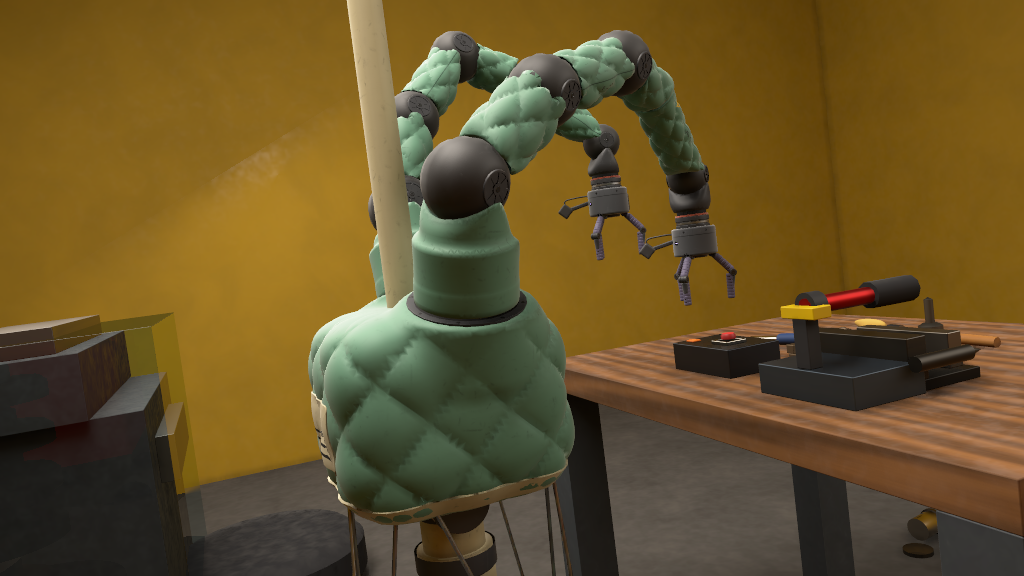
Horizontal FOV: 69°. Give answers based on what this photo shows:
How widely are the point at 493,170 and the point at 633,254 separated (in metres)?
4.21

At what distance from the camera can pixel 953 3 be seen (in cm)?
462.6

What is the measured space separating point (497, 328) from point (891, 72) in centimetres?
512.1

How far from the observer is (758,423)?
110.9 cm

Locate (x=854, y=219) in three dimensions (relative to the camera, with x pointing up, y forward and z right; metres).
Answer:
(0.510, 5.563, 2.549)

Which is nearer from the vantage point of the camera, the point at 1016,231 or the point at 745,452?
the point at 745,452

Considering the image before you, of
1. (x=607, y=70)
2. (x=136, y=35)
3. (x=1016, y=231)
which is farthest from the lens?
(x=1016, y=231)

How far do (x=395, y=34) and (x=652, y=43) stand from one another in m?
1.78

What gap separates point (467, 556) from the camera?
3.634 feet

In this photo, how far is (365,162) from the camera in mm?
4395

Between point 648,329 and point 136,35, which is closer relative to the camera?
point 136,35

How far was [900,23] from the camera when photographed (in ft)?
16.35

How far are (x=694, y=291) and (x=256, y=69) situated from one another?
124.53 inches

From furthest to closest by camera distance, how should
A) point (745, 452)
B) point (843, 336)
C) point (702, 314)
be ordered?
point (702, 314) > point (745, 452) > point (843, 336)

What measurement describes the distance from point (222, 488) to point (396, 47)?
2.68m

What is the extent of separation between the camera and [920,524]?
2.34 meters

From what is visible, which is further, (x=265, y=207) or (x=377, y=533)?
(x=265, y=207)

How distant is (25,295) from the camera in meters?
3.77

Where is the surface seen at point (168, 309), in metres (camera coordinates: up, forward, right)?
(-0.115, 4.014, -1.845)

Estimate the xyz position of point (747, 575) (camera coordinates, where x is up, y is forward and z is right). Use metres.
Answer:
(-0.870, 2.262, 0.713)

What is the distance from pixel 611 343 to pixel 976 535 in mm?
4206

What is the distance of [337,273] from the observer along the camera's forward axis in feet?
14.23

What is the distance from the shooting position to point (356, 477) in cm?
95.7
